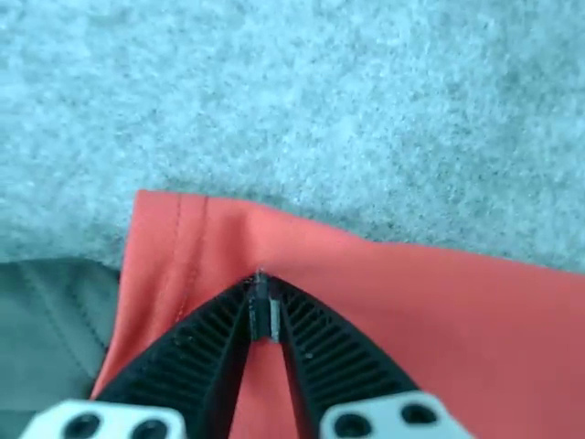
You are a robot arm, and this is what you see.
Can you tell how far the red shirt at (402, 302) is from the camera (centimeters)?
Answer: The red shirt at (402, 302) sits about 12.2 cm away.
Calculate the distance from the red shirt at (402, 302) to the point at (139, 360). [centimeters]
Answer: Close to 7.3 cm.
The point at (93, 144) further away than the point at (139, 360)?
Answer: yes
Report the point-to-point distance between the point at (124, 31) and the point at (249, 234). [centimeters]
Answer: Just about 6.4 cm.
Could you estimate how far the point at (254, 146) is from the camera (centimeters)?
Answer: 11.8 cm from the camera.
How far away does the point at (124, 31) sit from the point where this was shot (centimeters)?
Answer: About 11.2 cm.
